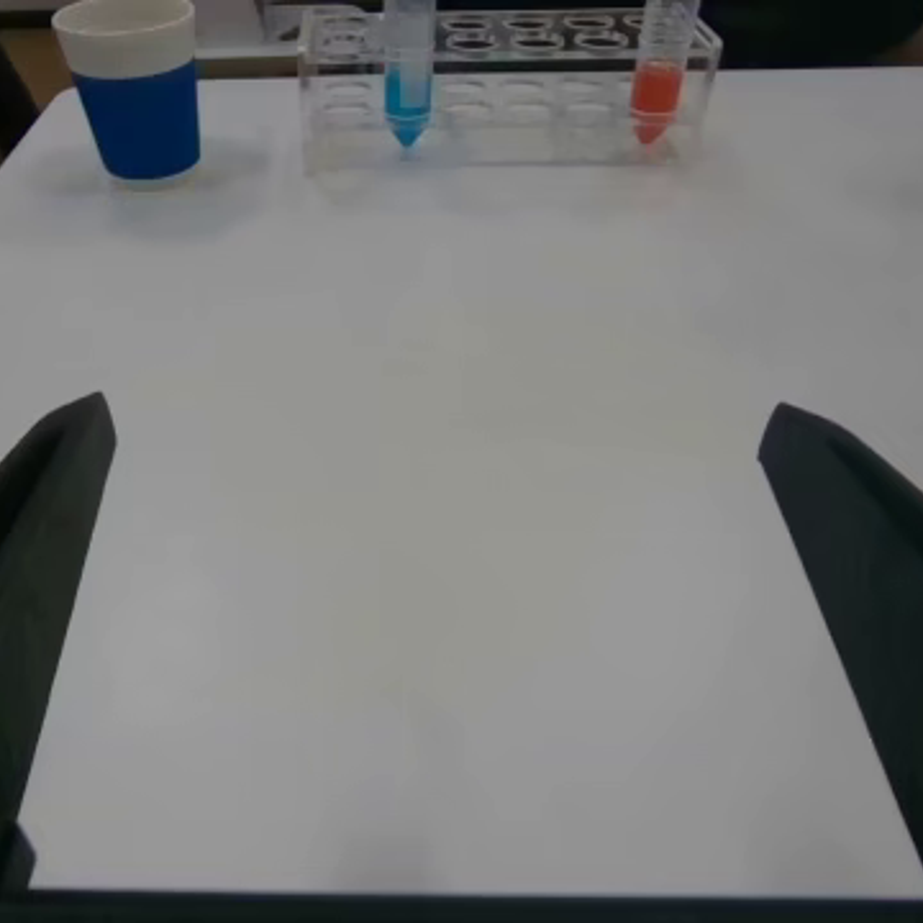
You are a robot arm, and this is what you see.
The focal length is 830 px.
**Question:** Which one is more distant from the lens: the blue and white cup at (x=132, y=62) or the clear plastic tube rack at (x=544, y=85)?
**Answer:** clear plastic tube rack

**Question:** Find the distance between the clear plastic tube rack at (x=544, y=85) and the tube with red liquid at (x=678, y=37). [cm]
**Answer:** 13.1

